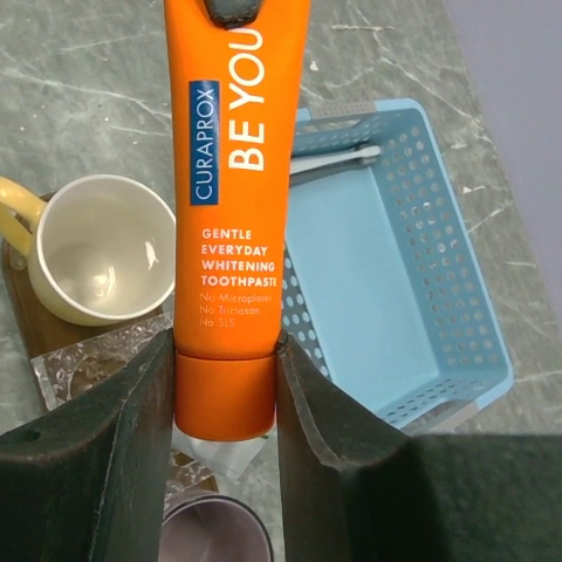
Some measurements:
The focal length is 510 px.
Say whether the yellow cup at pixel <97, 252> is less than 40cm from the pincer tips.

yes

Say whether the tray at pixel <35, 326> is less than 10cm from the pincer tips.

no

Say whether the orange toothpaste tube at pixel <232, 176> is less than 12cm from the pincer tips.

yes

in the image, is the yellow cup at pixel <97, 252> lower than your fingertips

no

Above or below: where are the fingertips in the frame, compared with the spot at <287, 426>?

above

